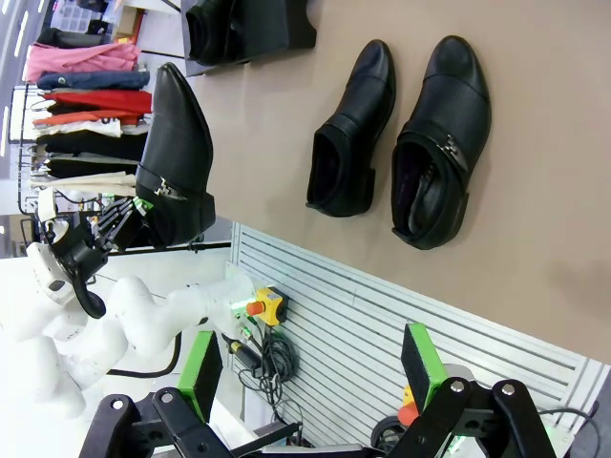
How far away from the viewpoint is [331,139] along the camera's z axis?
44.3 centimetres

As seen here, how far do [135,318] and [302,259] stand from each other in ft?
1.48

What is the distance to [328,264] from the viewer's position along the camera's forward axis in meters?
0.79

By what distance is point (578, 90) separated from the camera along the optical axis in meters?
0.28

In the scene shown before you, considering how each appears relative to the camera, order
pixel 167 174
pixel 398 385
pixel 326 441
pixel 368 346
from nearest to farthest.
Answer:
pixel 167 174
pixel 398 385
pixel 368 346
pixel 326 441

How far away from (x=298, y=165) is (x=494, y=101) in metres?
0.37

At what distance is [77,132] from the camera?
1590mm

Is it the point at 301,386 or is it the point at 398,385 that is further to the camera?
the point at 301,386

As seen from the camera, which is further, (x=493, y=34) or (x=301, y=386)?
(x=301, y=386)

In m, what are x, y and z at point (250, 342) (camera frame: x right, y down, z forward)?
(-0.166, 0.331, 1.030)

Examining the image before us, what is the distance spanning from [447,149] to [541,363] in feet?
1.27

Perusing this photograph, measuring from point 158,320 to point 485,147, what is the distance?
79.8 centimetres

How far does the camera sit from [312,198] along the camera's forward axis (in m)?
0.49

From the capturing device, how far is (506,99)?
34.8 cm

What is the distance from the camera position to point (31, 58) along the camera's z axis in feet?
4.54

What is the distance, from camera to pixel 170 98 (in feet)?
1.27

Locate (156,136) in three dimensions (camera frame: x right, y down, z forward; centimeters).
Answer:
(-19.5, -12.9, 41.6)

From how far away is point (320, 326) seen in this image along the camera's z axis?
0.83m

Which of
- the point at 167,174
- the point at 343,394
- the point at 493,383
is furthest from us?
the point at 343,394

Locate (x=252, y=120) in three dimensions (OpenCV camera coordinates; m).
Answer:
(-0.116, -0.255, 0.740)

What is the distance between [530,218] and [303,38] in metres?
0.48

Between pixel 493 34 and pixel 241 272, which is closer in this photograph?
pixel 493 34

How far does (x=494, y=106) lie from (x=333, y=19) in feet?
1.11
